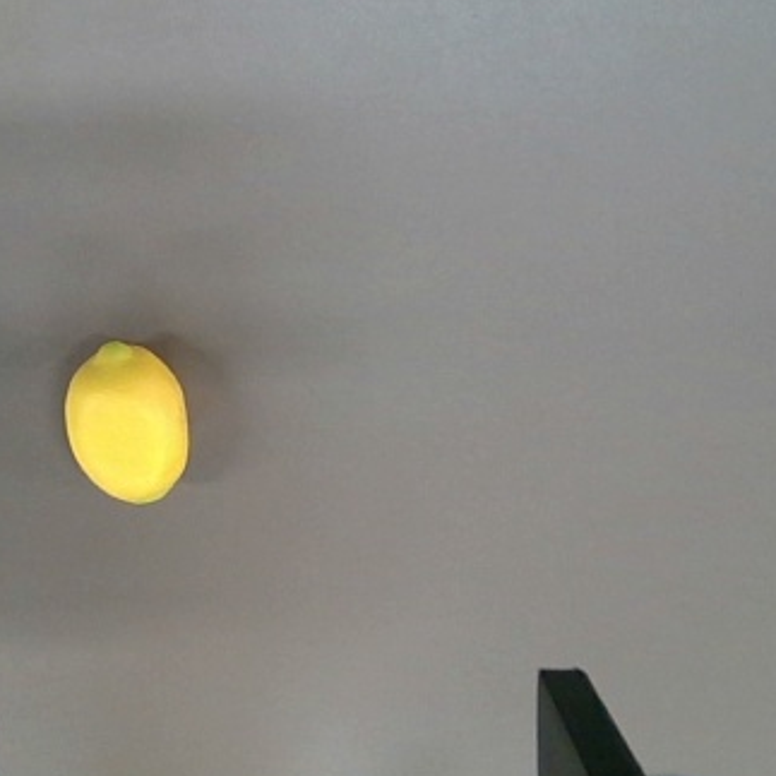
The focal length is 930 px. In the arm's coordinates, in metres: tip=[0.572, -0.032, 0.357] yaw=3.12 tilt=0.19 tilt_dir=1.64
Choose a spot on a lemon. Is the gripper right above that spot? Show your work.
Lemon: at (123, 404)
Spot straight below the gripper: (286, 260)
Offset right in the image ≈ -0.085 m
Offset up in the image ≈ -0.065 m
Image right, in the arm's axes = (cos(yaw), sin(yaw)) = (cos(3.12), sin(3.12)) = (-1.000, 0.022)
Image up, in the arm's axes = (-sin(yaw), cos(yaw)) = (-0.022, -1.000)
Move = offset right × image right + offset up × image up = -0.085 × (-1.000, 0.022) + (-0.065) × (-0.022, -1.000) = (0.086, 0.063) m
Target = tip + move = (0.572, -0.032) + (0.086, 0.063) = (0.658, 0.031) m
Length of the move = √(0.086² + 0.063²) = 0.107 m
Lined up (within 0.02 m)? 0.107 ≥ 0.02, so no
